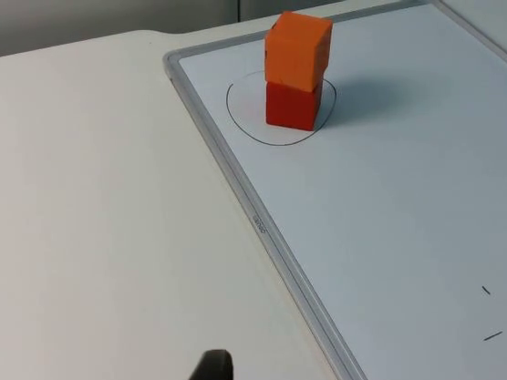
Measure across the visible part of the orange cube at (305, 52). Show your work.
Actual size ≈ 6.4 cm
Edges: (265, 45), (328, 57)
Apparent size = √((328 − 265)² + (57 − 45)²) = 64 px
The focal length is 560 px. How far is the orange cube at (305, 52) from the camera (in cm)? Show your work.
Distance = focal length × actual size ÷ apparent size = 560 × 6.4 ÷ 64 = 56.0 cm
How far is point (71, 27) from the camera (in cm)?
75.3
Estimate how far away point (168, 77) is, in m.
0.66
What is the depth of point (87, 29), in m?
0.76
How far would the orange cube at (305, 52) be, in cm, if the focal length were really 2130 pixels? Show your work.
Distance = focal length × actual size ÷ apparent size = 2130 × 6.4 ÷ 64 = 213.0 cm
